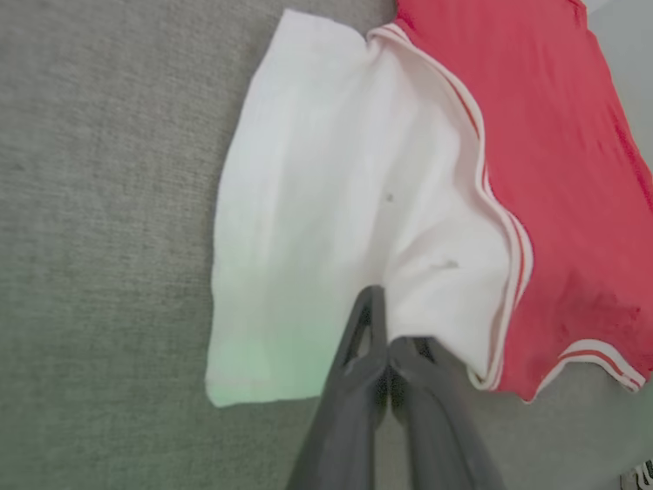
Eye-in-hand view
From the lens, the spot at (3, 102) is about 12 centimetres away.
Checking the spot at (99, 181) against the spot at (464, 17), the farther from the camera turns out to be the spot at (464, 17).
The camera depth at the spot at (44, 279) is 12 centimetres.
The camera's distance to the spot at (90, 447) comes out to 13 centimetres.
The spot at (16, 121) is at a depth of 12 centimetres.
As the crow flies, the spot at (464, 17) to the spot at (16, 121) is 21 centimetres.
